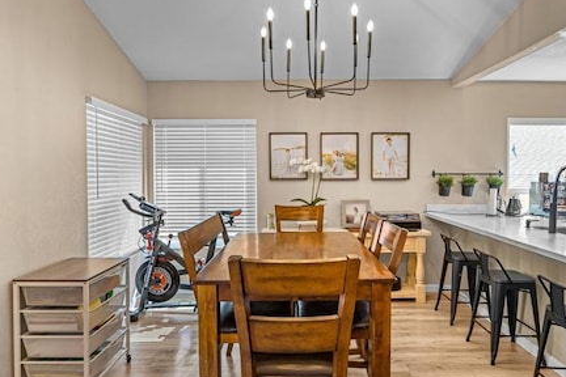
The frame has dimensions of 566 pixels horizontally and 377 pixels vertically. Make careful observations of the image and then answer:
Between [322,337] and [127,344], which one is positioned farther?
[127,344]

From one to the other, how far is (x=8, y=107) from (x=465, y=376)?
317 centimetres

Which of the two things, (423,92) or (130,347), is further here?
(423,92)

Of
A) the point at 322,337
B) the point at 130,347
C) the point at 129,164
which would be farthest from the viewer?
the point at 129,164

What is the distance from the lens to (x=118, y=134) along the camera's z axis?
4.41 meters

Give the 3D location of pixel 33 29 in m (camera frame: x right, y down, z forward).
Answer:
(-1.52, -0.97, 3.00)

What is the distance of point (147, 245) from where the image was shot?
4.35 m

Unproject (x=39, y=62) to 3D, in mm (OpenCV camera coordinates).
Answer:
(-1513, -788, 3064)

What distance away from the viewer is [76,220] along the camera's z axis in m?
3.53

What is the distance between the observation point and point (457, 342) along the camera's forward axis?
12.1 ft

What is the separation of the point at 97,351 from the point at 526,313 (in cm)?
304

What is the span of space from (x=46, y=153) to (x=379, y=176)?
3.23 meters

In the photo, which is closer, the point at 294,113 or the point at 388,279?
the point at 388,279

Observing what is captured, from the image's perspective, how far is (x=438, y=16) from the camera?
3975 millimetres

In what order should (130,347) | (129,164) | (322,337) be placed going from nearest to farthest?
(322,337) < (130,347) < (129,164)

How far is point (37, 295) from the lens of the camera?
2.76 m

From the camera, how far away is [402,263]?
520 centimetres

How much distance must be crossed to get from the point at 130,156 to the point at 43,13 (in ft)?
5.85

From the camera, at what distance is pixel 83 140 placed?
3.64 meters

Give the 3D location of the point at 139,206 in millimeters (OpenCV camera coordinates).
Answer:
(-1353, 167, 4620)

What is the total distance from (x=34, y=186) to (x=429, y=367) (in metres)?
2.76

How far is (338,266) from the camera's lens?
5.54 ft

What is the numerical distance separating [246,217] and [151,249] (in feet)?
3.88
